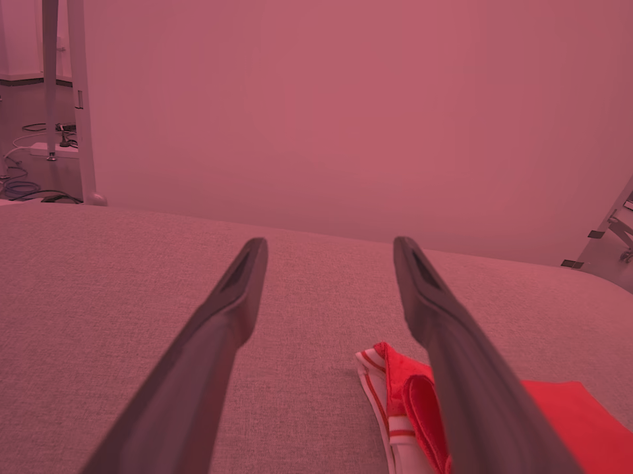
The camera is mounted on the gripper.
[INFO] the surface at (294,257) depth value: 41 cm
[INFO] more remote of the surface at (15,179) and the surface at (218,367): the surface at (15,179)
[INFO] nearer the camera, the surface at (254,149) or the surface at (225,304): the surface at (225,304)
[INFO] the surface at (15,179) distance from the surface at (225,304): 156 cm
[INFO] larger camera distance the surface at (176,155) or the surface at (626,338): the surface at (176,155)
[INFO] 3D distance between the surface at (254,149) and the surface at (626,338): 67 cm
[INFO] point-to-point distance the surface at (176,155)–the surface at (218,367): 68 cm
